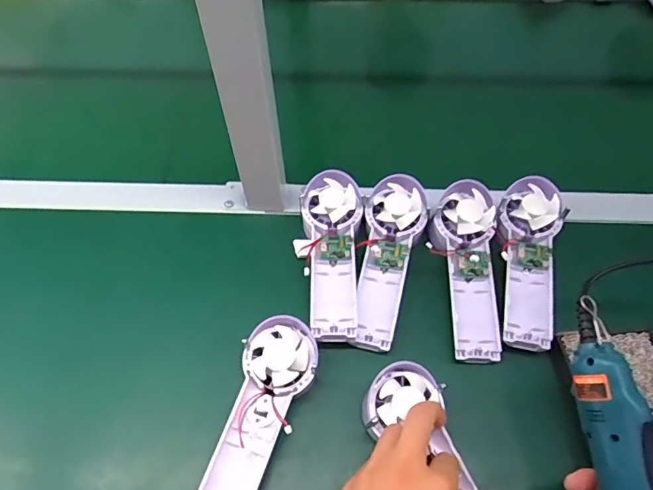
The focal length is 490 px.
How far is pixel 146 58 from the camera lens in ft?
3.16

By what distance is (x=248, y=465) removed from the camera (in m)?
0.38

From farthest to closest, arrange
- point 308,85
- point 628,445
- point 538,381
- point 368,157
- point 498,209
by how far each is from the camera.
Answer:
point 368,157 > point 308,85 > point 498,209 > point 538,381 > point 628,445

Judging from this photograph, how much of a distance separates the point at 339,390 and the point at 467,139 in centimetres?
117.7

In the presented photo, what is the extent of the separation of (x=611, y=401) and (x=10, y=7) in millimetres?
1107

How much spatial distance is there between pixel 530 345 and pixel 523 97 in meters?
0.93

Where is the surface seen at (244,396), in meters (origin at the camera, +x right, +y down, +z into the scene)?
(-0.069, 0.128, 0.407)

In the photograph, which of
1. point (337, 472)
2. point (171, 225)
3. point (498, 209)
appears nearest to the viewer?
point (337, 472)

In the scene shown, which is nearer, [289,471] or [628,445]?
[628,445]

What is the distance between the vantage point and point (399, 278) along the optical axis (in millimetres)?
471

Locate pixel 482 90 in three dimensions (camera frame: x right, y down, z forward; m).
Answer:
(0.397, -0.392, 1.236)

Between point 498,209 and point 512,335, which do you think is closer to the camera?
point 512,335

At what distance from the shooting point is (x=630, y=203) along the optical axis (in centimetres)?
56.7

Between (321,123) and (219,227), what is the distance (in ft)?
1.92

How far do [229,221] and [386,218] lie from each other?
17.3 cm

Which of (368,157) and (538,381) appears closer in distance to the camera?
(538,381)

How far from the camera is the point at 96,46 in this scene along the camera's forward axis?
95.8cm

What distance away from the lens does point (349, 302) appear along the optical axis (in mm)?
452

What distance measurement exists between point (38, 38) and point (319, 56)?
1.933ft

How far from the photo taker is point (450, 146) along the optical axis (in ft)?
4.99

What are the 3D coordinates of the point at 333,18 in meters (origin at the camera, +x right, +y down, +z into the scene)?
(0.016, -0.504, 1.091)

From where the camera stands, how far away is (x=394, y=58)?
138.0 centimetres

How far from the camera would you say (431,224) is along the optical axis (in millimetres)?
496
